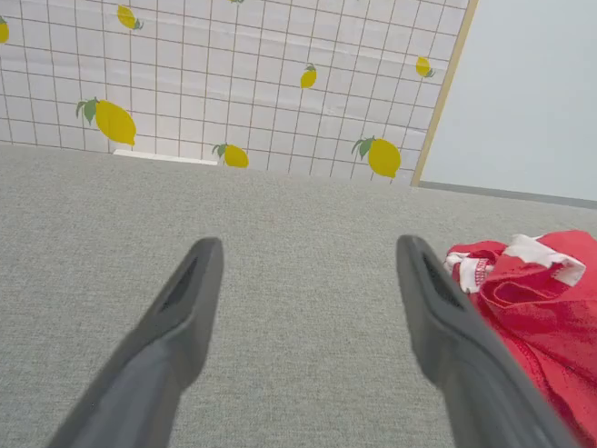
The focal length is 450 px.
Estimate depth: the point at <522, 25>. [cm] 102.1 centimeters
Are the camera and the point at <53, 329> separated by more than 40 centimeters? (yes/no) no
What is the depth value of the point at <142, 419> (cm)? 6.7 centimeters
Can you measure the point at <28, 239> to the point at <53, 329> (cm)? 9.4 centimeters
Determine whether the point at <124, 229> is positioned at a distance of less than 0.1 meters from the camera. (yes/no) no
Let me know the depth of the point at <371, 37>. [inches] 34.1 inches
